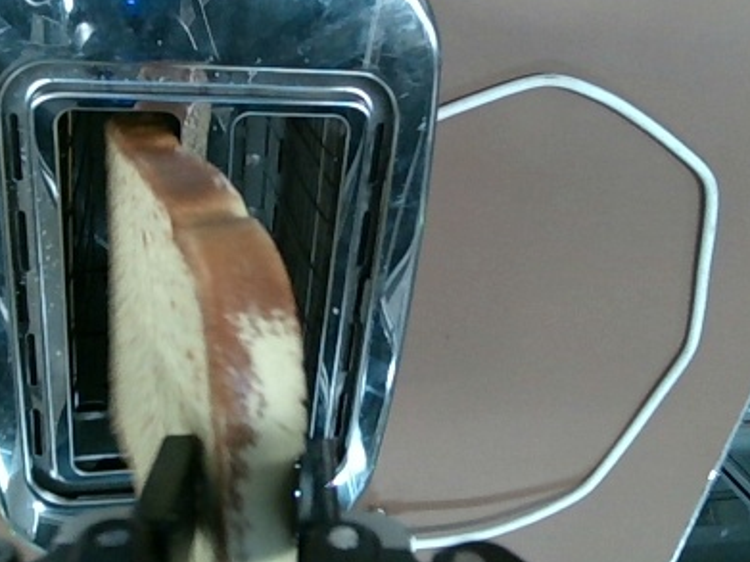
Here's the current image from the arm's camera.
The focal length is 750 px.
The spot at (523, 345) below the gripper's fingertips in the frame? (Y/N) N.
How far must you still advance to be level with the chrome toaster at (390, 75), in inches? 3.2
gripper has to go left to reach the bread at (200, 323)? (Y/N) Y.
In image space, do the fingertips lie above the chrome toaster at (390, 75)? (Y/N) N.
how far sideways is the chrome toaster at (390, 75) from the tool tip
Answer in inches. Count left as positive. -1.6
